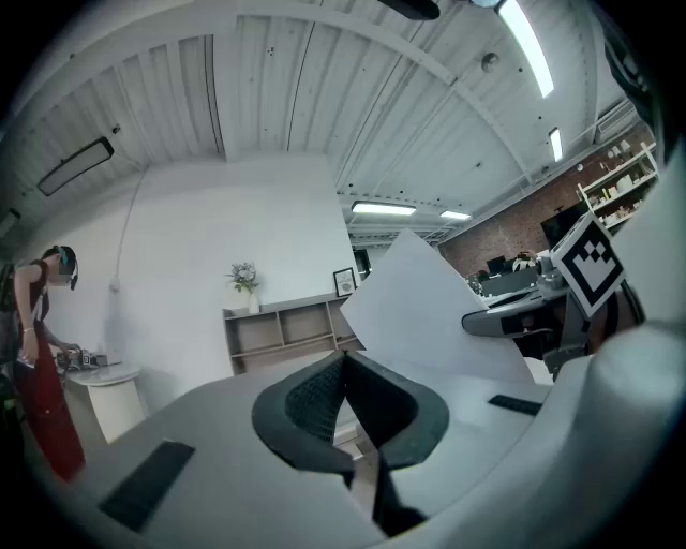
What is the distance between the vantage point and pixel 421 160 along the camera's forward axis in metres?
2.098

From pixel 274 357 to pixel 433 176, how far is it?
3.510 m

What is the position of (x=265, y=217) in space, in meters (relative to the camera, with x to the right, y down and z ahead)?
(-0.643, -0.457, 1.216)

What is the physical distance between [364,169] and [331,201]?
113.8 cm

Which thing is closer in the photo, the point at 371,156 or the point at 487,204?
the point at 371,156

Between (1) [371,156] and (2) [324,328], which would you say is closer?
(2) [324,328]

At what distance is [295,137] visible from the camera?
142.7cm

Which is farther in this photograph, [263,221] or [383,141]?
[383,141]

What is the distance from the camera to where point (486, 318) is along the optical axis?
0.142 meters

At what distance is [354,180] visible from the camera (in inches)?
92.08

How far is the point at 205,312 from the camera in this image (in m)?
0.877

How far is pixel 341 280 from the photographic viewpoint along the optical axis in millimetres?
1235

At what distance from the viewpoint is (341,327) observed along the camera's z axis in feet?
3.840

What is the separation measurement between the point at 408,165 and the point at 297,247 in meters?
2.258

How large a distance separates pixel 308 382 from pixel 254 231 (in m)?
1.334

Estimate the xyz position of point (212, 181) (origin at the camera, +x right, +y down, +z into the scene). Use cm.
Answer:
(-119.5, -83.3, 112.6)

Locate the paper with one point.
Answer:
(429, 312)

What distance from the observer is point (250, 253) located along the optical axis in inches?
43.20
